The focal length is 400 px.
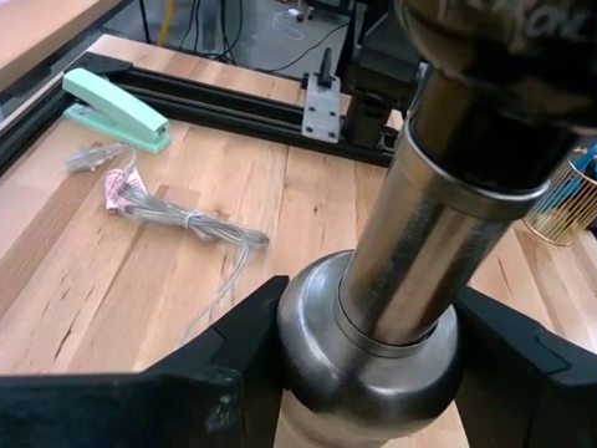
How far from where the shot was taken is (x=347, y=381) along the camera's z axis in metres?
0.077

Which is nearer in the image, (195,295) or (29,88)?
(195,295)

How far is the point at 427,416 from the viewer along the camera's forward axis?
0.256ft

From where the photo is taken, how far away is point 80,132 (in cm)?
48.9

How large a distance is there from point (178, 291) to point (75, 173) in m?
0.187

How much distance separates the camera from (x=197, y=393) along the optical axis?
0.045 metres

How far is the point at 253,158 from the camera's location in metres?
0.518

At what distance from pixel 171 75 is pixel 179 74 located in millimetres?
14

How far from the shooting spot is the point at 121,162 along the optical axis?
0.468 meters

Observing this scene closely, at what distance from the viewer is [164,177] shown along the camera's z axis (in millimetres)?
466

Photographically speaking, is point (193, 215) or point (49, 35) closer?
point (193, 215)

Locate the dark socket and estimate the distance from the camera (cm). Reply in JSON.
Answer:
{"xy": [527, 75], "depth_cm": 3.9}

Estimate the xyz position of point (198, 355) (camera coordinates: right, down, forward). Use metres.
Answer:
(-0.016, 0.021, 0.065)

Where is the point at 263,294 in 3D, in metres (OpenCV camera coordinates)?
(-0.008, 0.016, 0.092)

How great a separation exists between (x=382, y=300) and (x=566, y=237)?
1.866 feet

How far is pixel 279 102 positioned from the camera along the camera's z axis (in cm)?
59.3

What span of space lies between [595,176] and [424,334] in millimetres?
536
